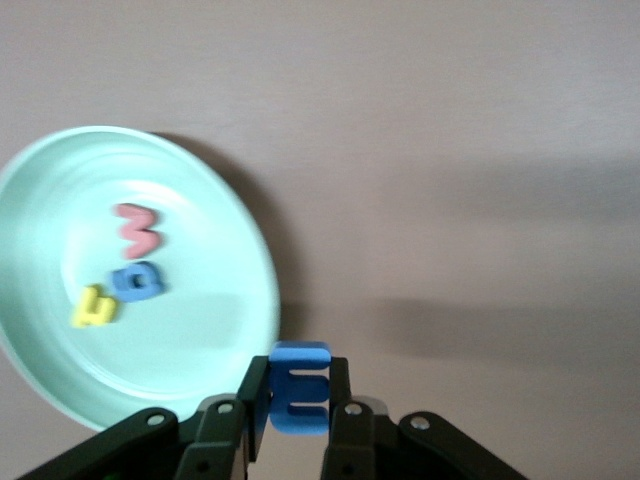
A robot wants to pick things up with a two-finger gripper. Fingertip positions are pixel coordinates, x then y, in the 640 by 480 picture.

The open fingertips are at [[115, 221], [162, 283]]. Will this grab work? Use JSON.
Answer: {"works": false, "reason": "slips"}

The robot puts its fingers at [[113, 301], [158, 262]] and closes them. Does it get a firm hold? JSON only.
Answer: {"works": false, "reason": "blocked"}

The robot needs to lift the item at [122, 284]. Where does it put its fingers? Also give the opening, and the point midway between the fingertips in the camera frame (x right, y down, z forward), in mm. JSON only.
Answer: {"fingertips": [[120, 249], [149, 314]], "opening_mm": 46, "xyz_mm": [-123, 25, 252]}

